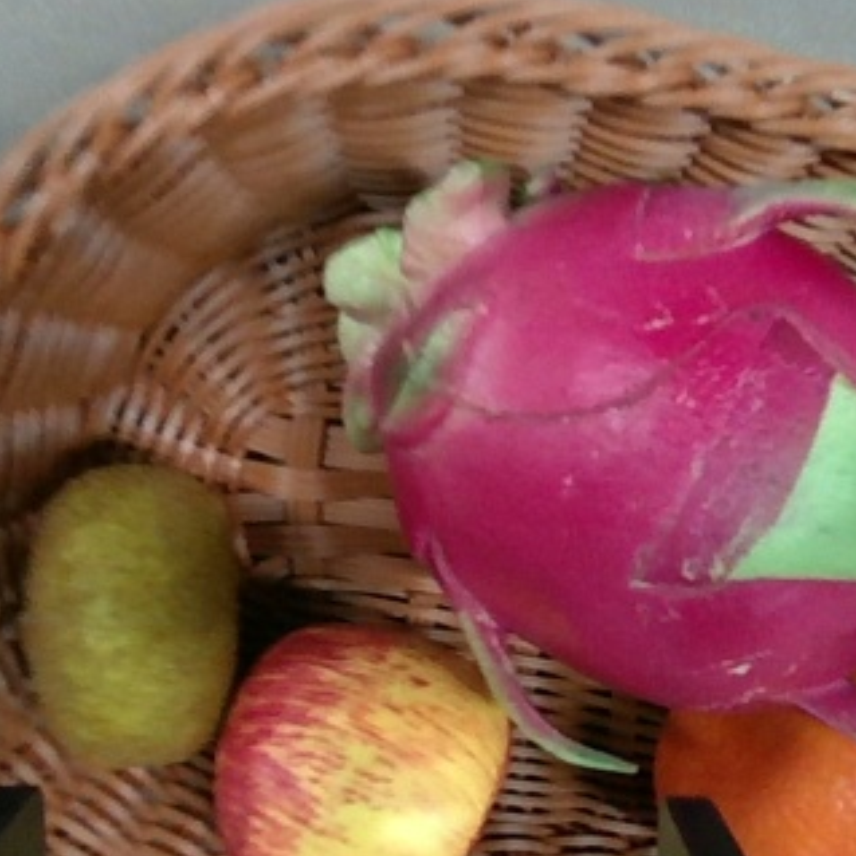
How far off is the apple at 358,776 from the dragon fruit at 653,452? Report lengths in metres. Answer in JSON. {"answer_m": 0.097}
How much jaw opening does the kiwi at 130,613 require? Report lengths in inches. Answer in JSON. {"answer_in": 1.8}
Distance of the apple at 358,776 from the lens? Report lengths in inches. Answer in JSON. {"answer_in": 8.5}
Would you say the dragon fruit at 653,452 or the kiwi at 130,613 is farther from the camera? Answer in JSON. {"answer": "kiwi"}
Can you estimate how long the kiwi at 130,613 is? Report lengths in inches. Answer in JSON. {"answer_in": 2.5}
